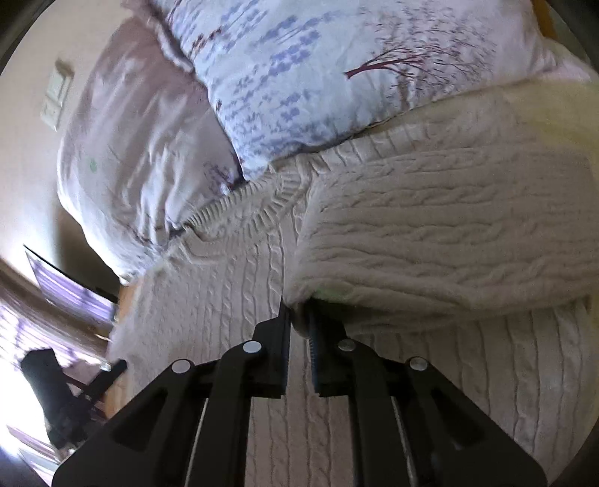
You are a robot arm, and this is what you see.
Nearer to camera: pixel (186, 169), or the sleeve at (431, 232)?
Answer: The sleeve at (431, 232), by the look of it.
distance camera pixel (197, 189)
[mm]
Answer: Close to 273 millimeters.
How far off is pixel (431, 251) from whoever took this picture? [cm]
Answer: It's 10.2 centimeters away.
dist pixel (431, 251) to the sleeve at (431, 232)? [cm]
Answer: Looks like 1.0 centimeters.
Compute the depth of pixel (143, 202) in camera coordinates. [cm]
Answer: 28.2 centimeters, roughly.
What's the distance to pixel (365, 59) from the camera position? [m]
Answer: Estimated at 0.133 meters.
